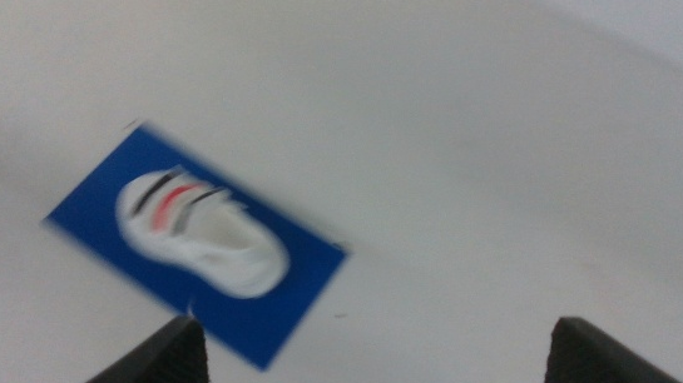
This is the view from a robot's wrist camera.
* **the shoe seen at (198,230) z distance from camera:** 356 millimetres
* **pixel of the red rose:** no red rose in this image
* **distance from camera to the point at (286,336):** 368 millimetres
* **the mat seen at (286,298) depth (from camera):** 381 millimetres
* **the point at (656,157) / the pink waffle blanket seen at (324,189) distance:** no pink waffle blanket in view
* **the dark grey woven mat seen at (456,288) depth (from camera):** can't see any dark grey woven mat
